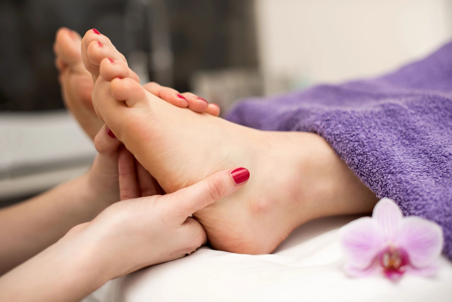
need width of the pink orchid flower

8.3 centimeters

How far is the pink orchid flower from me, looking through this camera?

39.5 centimeters

